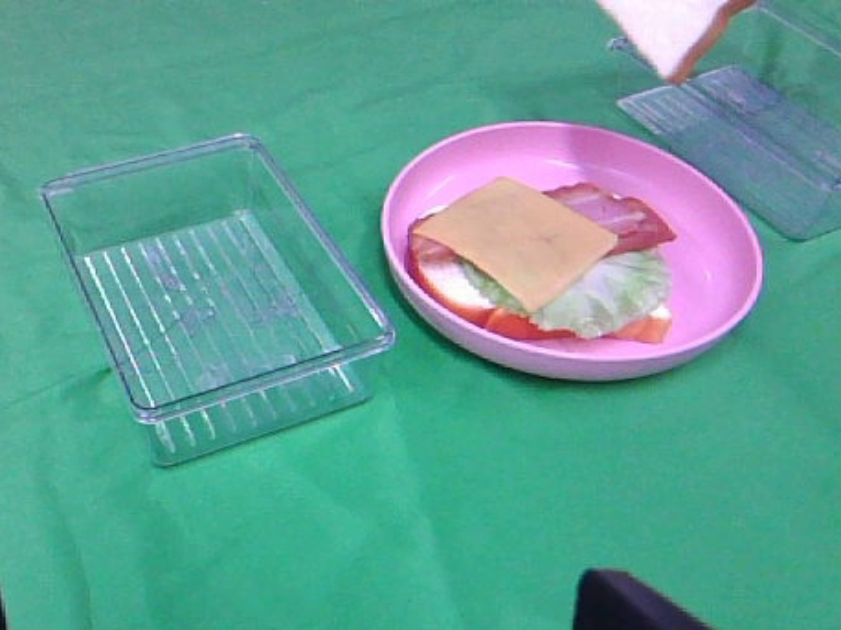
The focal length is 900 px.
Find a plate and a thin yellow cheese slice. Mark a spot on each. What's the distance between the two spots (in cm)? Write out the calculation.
Plate: at (713, 258), depth ≈ 53.0 cm
Thin yellow cheese slice: at (513, 230), depth ≈ 51.0 cm
Gap in the image plane ≈ 12.1 cm
Depth gap = 53.0 - 51.0 = 2.0 cm
Distance = √(gap in the image plane² + depth gap²) = √(12.1² + 2.0²) = 12.3 cm
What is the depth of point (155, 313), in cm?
51.6
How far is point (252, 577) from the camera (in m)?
0.405
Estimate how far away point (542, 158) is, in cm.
58.7
